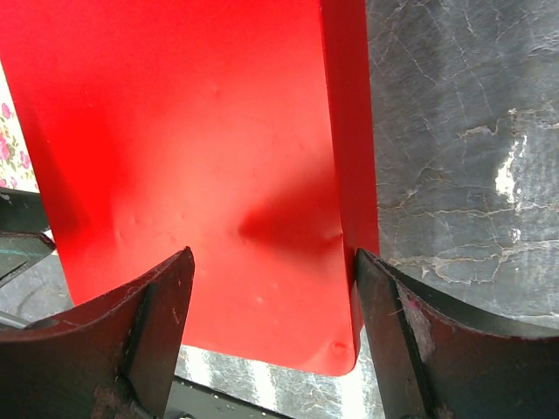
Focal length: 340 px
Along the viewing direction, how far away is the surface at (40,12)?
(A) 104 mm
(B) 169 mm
(B)
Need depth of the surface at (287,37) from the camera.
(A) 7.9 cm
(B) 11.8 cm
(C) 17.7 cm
(B)
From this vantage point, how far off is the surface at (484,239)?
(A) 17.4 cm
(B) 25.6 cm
(A)
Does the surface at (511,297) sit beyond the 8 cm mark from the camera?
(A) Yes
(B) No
(A)
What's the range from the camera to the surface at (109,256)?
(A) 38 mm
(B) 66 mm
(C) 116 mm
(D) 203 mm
(D)
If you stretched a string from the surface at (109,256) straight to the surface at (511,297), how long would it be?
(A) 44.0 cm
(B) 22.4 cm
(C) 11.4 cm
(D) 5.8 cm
(B)
